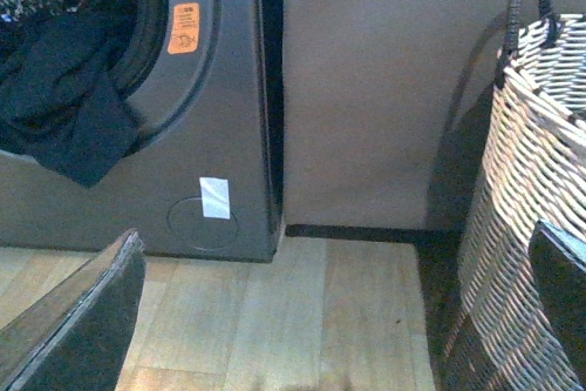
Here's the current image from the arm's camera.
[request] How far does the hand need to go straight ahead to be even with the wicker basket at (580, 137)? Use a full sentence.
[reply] The wicker basket at (580, 137) lies ahead of the gripper tips, along the gripper axis, by 201 mm.
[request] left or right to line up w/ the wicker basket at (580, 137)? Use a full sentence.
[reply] To line up with the wicker basket at (580, 137), the gripper must shift right.
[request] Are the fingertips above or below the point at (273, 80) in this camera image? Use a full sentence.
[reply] In the camera image, the fingertips are below the point at (273, 80).
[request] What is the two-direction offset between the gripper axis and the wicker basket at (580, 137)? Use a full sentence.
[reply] The sideways and vertical offset from the gripper's axis to the wicker basket at (580, 137) is 195 mm to the right and 95 mm down.
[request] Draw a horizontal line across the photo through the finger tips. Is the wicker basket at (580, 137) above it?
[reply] Yes.
